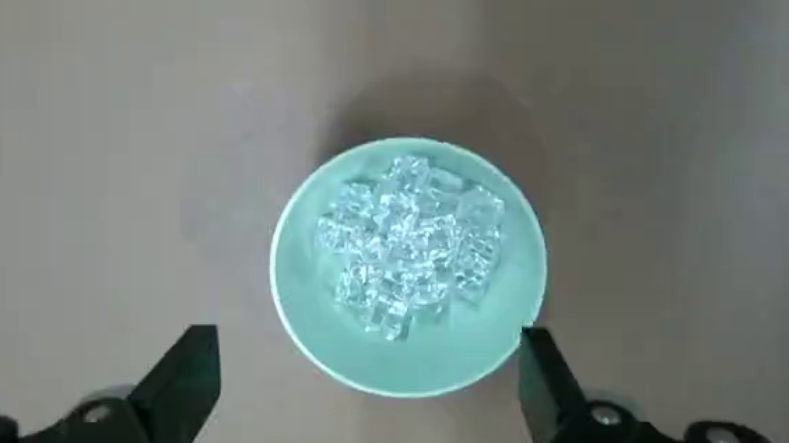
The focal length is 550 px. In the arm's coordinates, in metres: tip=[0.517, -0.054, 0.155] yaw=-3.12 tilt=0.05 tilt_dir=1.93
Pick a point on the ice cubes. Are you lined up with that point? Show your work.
Ice cubes: pixel (409, 239)
Where the gripper would land: (385, 212)
Error right in the image ≈ 0.012 m
Error up in the image ≈ -0.015 m
Image right, in the arm's axes = (cos(yaw), sin(yaw)) = (cos(-3.12), sin(-3.12)) = (-1.000, -0.022)
Image up, in the arm's axes = (-sin(yaw), cos(yaw)) = (0.022, -1.000)
Move = error right × image right + error up × image up = 0.012 × (-1.000, -0.022) + (-0.015) × (0.022, -1.000) = (-0.012, 0.015) m
Goal = tip + move = (0.517, -0.054) + (-0.012, 0.015) = (0.505, -0.039) m
Distance to move = √((-0.012)² + 0.015²) = 0.019 m
Lined up (within 0.02 m)? 0.019 < 0.02, so yes
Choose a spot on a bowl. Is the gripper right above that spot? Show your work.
Bowl: pixel (280, 306)
Where the gripper would land: (385, 212)
Error right in the image ≈ -0.052 m
Error up in the image ≈ -0.040 m
Image right, in the arm's axes = (cos(yaw), sin(yaw)) = (cos(-3.12), sin(-3.12)) = (-1.000, -0.022)
Image up, in the arm's axes = (-sin(yaw), cos(yaw)) = (0.022, -1.000)
Move = error right × image right + error up × image up = -0.052 × (-1.000, -0.022) + (-0.040) × (0.022, -1.000) = (0.051, 0.041) m
Goal = tip + move = (0.517, -0.054) + (0.051, 0.041) = (0.568, -0.013) m
Distance to move = √(0.051² + 0.041²) = 0.065 m
Lined up (within 0.02 m)? 0.065 ≥ 0.02, so no
